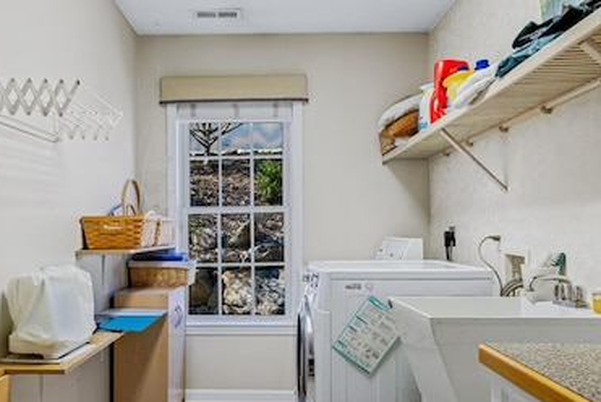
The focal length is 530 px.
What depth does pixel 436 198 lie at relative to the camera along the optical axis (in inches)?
143

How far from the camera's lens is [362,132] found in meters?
3.81

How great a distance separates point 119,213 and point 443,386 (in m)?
2.20

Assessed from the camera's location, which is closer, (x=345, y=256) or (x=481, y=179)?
(x=481, y=179)

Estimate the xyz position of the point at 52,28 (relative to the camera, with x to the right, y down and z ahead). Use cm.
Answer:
(-105, -73, 226)

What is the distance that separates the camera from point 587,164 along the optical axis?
1.88 metres

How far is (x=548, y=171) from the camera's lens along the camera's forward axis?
2.14 meters

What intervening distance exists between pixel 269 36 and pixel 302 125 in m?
0.66

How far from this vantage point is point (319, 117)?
3795mm

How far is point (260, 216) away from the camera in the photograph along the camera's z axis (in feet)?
12.7

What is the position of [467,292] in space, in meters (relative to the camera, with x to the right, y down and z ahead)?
(0.70, 0.39, 2.27)

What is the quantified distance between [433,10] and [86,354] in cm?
286

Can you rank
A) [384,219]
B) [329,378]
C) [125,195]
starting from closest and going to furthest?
[329,378] < [125,195] < [384,219]

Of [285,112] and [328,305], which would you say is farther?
[285,112]

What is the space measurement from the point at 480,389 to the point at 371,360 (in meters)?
0.70

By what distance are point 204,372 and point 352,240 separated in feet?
4.58

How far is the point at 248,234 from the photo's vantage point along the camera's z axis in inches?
152

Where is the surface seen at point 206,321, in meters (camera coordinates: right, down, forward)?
(-0.68, 0.87, 3.73)

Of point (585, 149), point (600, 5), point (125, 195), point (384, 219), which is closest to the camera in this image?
point (600, 5)

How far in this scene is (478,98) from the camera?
2.08 meters

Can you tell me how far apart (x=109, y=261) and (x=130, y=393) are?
78 centimetres

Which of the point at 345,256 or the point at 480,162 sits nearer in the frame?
the point at 480,162

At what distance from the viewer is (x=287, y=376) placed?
12.1ft
